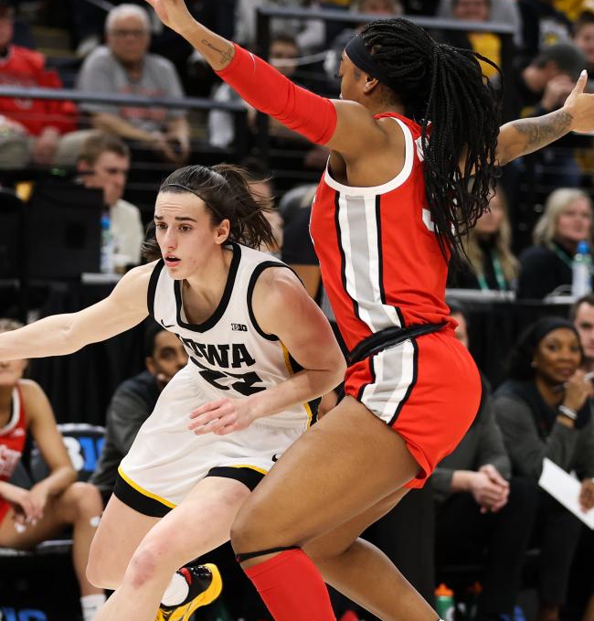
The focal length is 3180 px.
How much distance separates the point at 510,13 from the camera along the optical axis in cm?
2223

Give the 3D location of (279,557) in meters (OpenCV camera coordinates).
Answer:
(-0.04, 0.60, 7.67)

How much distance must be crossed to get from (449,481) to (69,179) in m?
3.35

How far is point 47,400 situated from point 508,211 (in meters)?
5.45

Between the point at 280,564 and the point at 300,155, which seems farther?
the point at 300,155

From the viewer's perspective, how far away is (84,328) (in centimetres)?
863

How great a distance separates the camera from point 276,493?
7610mm

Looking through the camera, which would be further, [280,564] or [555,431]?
[555,431]

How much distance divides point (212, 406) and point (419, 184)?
75cm

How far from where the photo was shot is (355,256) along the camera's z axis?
25.6 ft

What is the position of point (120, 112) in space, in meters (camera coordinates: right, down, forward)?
(-1.04, -1.17, 18.78)

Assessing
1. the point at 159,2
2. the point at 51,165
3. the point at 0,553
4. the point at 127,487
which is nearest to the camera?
the point at 159,2

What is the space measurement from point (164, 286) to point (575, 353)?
641cm

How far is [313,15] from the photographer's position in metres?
17.2

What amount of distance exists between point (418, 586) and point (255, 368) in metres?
3.85

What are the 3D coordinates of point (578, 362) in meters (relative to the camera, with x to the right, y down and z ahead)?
(1.30, 0.24, 14.72)

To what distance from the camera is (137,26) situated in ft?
62.3

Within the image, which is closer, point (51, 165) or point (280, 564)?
point (280, 564)

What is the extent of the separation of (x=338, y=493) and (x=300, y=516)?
0.35 feet

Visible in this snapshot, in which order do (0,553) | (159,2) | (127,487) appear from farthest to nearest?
(0,553) > (127,487) > (159,2)

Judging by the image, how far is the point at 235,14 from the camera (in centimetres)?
2090

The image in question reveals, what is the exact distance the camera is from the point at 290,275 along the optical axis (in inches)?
335

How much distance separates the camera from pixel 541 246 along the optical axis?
17.5m
